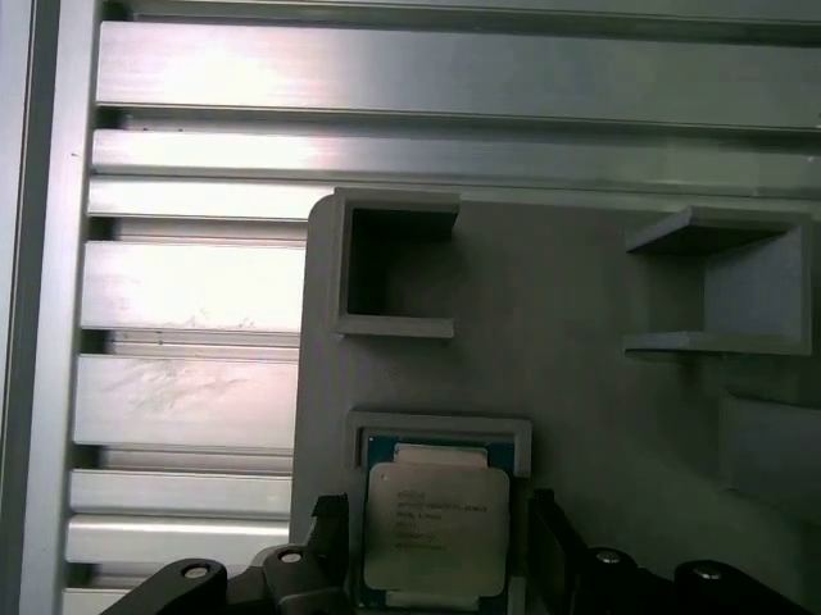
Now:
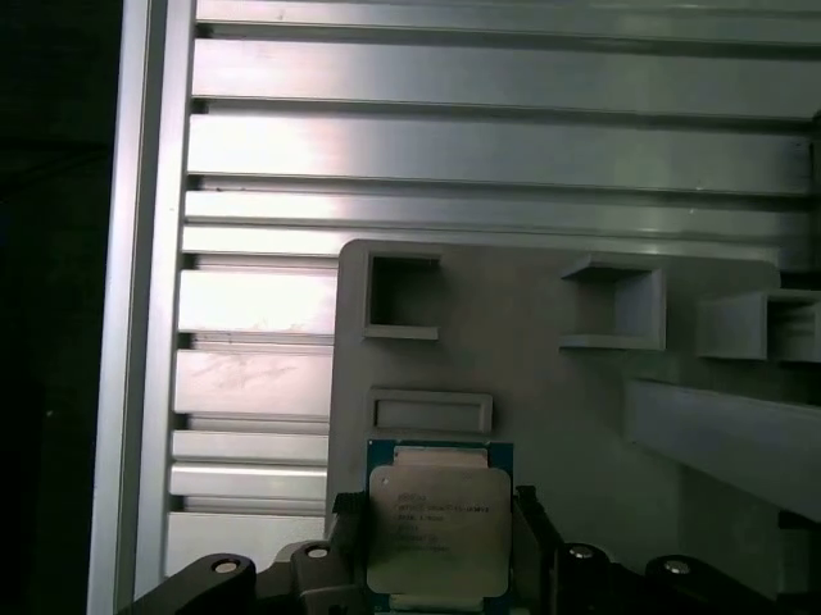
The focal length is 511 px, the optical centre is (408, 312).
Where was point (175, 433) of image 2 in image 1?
[74, 474]
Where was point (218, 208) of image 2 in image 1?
[142, 154]
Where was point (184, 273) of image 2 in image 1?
[90, 245]
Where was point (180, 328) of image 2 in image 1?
[83, 323]
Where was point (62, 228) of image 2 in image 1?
hidden
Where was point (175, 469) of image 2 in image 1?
[73, 526]
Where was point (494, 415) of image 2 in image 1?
[534, 451]
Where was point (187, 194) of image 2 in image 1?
[97, 133]
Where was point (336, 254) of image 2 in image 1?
[306, 216]
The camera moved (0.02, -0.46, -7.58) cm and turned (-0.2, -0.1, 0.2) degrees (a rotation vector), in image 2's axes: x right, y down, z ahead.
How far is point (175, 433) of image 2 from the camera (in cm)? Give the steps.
In image 1: (74, 474)
Lens distortion: small
With the camera's turn undone = (74, 474) rotated by (0.2, 0.1, -0.2) degrees = (76, 473)
Disparity in x = 76 - 175 = -99 px
Pixels from centre = 76 - 408 = -332 px
Depth = (focal length * move right - pixels from centre * move ahead) / disparity = (511 * 0.02 - (-332) * (-7.58)) / (-99) = (10.22 - 2516.56) / (-99) = -2506.34 / (-99) = 25.3 cm
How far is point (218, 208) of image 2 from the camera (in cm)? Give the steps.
In image 1: (142, 154)
Lens distortion: small
With the camera's turn undone = (142, 154) rotated by (0.2, 0.1, -0.2) degrees = (142, 153)
Disparity in x = 142 - 218 = -76 px
Pixels from centre = 142 - 408 = -266 px
Depth = (focal length * move right - pixels from centre * move ahead) / disparity = (511 * 0.02 - (-266) * (-7.58)) / (-76) = (10.22 - 2016.28) / (-76) = -2006.06 / (-76) = 26.4 cm
